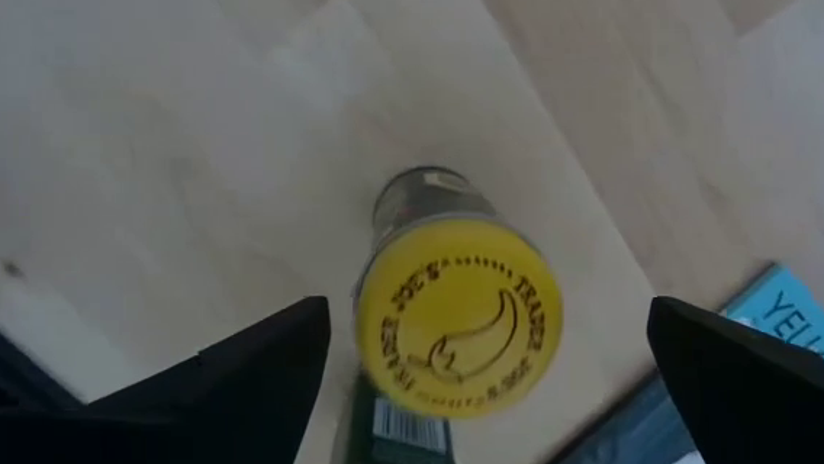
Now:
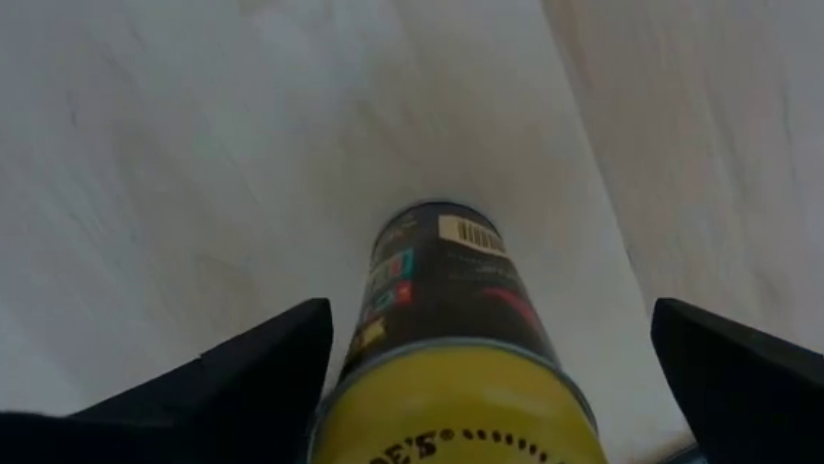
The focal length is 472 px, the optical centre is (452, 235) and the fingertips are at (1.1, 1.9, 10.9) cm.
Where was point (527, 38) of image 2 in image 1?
[478, 27]
